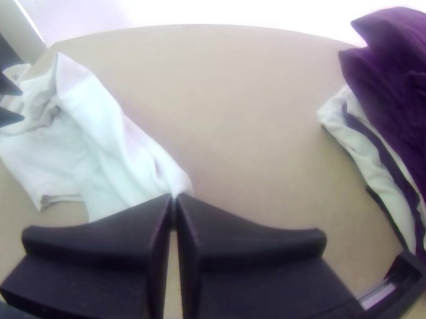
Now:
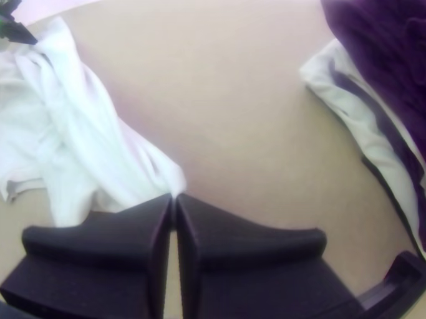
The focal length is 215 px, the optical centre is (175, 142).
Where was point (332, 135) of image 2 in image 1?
[341, 168]
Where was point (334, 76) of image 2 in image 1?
[345, 117]
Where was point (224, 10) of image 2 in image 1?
[253, 51]
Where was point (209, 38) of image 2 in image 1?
[240, 78]
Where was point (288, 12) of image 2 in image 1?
[309, 54]
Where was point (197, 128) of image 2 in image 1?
[228, 158]
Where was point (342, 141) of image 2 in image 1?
[349, 173]
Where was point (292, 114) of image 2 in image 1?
[308, 150]
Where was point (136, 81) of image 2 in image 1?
[174, 112]
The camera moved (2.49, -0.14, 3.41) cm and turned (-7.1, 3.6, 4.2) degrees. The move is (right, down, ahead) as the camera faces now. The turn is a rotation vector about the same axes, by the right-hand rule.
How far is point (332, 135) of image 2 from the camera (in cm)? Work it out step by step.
In image 1: (341, 168)
Lens distortion: too large to triangulate
Depth by eye ≈ 17.4 cm
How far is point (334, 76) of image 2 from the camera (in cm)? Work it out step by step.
In image 1: (345, 117)
Lens distortion: too large to triangulate
Depth by eye ≈ 16.0 cm
